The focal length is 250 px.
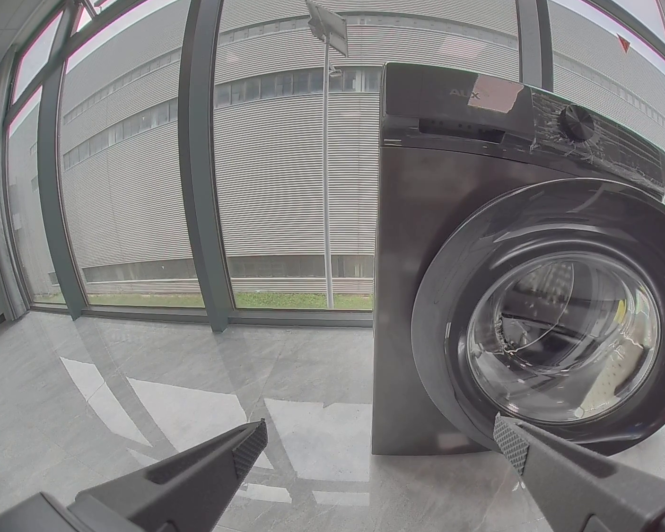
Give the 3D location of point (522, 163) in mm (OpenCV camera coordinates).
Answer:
(260, -157, 275)

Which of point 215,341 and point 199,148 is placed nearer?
point 199,148

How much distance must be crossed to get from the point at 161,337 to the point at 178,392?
0.512m

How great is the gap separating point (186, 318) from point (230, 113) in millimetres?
1092

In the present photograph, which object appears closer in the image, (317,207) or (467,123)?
(467,123)

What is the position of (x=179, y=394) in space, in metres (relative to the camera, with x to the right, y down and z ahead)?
(-0.606, 0.463, 0.801)

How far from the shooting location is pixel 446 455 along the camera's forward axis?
500 mm

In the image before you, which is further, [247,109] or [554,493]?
[247,109]

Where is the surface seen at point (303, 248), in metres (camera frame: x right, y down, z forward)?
(-0.139, -0.085, 1.185)

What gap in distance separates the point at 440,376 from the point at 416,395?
9.4cm

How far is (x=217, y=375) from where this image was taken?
0.904 meters

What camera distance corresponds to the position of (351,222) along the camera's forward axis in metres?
1.109

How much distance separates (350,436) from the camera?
2.008 ft

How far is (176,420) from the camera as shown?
26.92 inches

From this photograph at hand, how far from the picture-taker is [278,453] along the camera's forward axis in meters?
0.575

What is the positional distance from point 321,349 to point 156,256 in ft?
3.586

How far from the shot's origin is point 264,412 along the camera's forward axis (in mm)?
725

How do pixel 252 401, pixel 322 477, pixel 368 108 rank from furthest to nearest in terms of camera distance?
pixel 368 108 → pixel 252 401 → pixel 322 477

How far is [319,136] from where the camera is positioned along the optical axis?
101.6cm

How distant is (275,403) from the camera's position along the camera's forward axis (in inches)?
29.88

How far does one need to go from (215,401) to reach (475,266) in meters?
0.912

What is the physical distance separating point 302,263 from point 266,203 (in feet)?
1.085

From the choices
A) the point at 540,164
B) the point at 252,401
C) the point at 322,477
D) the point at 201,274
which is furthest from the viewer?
the point at 201,274
